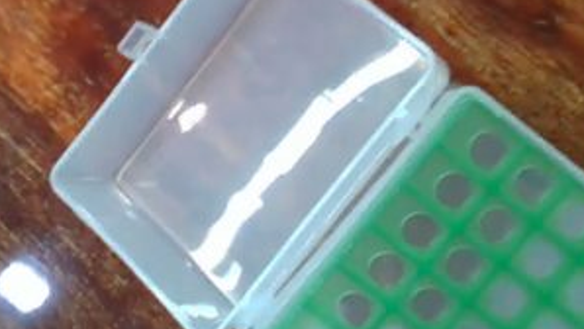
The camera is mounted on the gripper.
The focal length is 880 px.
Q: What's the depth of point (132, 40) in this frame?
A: 40.5cm
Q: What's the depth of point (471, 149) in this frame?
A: 27.2cm
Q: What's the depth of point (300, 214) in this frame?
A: 35.4cm
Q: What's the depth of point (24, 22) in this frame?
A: 40.7cm
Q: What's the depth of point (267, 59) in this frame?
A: 35.0cm
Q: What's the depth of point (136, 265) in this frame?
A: 31.1cm
